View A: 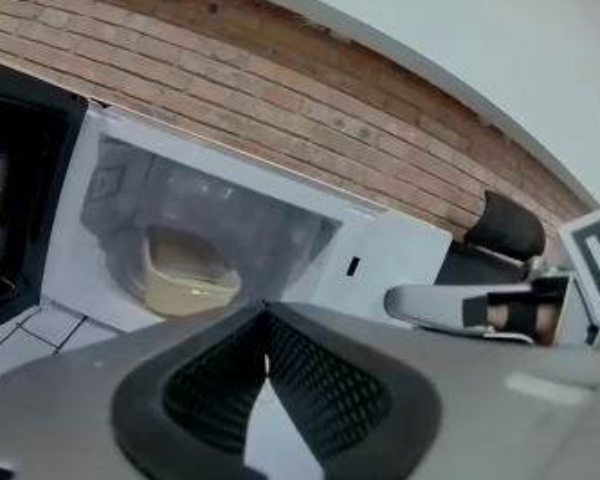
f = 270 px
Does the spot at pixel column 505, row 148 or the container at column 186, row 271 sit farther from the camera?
The spot at pixel column 505, row 148.
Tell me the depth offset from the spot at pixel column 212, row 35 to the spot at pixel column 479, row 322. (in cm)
-38.7 cm.
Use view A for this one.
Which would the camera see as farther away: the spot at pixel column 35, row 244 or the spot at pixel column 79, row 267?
The spot at pixel column 79, row 267.
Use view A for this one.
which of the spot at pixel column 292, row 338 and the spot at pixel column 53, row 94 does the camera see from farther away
The spot at pixel column 53, row 94.
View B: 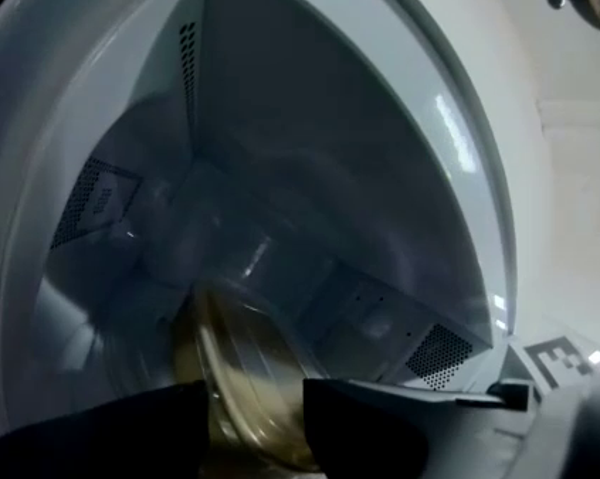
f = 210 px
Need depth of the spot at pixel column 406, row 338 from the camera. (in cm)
22.5 cm.
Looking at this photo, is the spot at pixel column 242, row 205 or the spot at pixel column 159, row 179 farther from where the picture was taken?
The spot at pixel column 242, row 205.
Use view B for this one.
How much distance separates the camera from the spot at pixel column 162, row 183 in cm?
21.3 cm.
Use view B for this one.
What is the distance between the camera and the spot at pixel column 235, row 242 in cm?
31.2 cm.
